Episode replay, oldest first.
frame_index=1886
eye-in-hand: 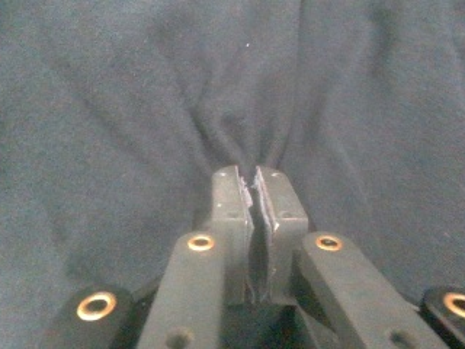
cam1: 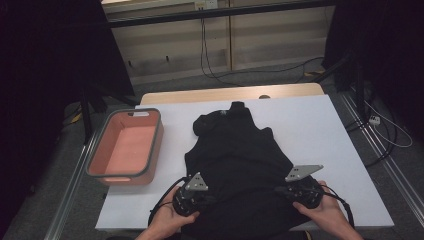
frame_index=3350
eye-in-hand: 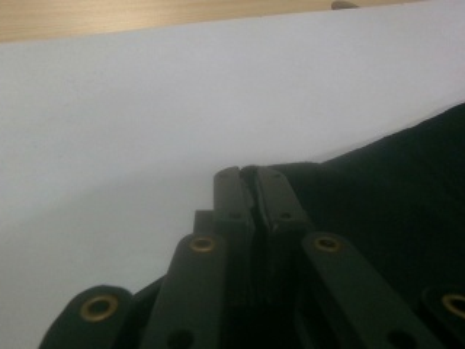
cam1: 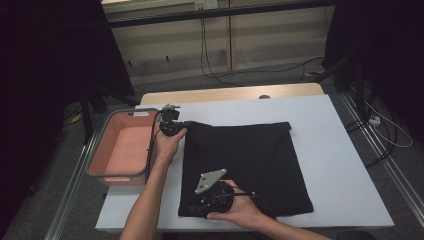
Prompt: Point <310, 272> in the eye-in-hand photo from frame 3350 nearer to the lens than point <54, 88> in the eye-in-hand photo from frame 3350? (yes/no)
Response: Yes

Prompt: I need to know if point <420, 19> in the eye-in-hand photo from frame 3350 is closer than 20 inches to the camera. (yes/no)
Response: Yes

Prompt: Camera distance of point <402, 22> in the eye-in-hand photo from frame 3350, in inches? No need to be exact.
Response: I'd estimate 13 inches.

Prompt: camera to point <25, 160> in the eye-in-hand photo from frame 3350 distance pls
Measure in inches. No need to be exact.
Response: 6 inches, roughly.

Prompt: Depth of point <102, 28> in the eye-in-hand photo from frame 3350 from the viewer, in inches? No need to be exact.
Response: About 10 inches.

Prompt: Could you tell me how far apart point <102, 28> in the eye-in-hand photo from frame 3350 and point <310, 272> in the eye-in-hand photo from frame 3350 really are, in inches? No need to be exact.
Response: Approximately 10 inches.

